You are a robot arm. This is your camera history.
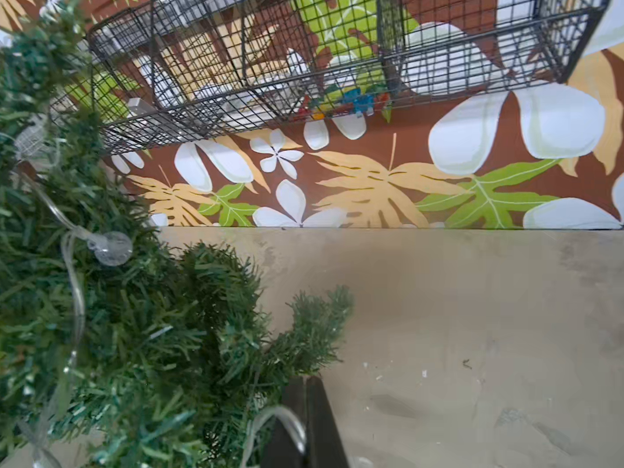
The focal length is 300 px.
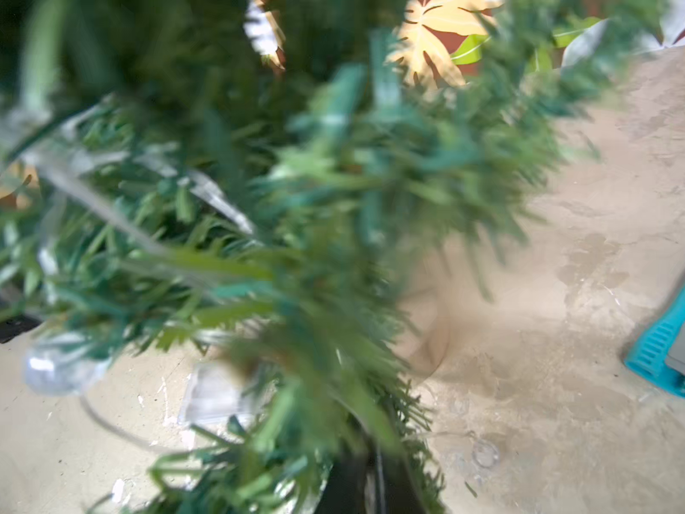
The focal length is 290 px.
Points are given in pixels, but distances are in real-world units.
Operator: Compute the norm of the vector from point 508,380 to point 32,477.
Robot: Roughly 469 mm
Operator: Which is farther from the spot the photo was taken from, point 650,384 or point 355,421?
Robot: Point 650,384
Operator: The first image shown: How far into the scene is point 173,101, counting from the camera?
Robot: Roughly 494 mm
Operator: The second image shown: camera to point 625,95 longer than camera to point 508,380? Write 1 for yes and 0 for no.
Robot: 1
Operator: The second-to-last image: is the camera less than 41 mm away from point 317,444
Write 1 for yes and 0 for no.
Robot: 0
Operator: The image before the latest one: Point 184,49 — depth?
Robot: Roughly 417 mm
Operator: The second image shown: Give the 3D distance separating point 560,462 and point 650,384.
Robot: Roughly 77 mm
